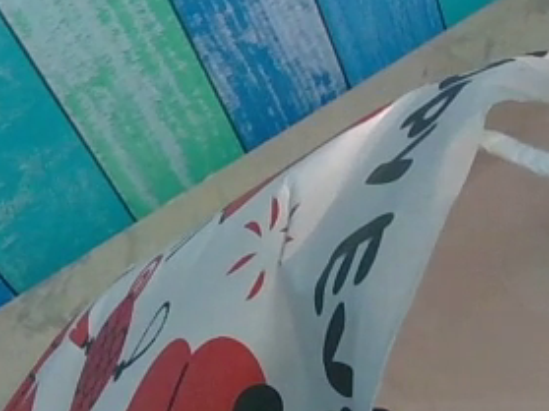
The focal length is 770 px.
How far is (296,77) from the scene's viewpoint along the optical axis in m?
0.570

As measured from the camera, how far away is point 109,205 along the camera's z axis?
21.76 inches

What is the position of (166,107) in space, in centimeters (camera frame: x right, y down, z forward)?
(-7.4, -6.8, 53.8)

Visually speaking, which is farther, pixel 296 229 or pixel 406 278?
pixel 296 229

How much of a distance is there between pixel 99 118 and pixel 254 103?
0.111m

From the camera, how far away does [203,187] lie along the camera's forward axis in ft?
1.802

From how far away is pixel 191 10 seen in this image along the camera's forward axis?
20.28 inches

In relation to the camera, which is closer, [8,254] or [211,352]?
[211,352]

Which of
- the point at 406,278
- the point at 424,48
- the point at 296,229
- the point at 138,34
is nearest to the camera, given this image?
the point at 406,278

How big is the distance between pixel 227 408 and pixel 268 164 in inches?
16.52

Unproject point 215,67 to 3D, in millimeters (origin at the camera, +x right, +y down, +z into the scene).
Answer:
(-40, -96, 541)

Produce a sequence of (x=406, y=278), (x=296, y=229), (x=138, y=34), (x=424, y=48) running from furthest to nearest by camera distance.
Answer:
(x=424, y=48) → (x=138, y=34) → (x=296, y=229) → (x=406, y=278)

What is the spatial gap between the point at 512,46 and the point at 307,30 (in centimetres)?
14.9

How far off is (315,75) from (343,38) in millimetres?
35

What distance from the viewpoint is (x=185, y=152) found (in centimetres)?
56.0

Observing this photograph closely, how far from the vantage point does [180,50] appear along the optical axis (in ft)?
1.719

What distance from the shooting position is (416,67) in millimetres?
563

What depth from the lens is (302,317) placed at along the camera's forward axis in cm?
12.2

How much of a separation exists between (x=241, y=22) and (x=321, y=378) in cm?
45.1

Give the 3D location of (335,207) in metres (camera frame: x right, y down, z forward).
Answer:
(0.010, 0.000, 0.129)

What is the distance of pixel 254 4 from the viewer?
20.92 inches

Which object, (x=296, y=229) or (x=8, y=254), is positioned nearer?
(x=296, y=229)

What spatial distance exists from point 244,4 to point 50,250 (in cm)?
21.7
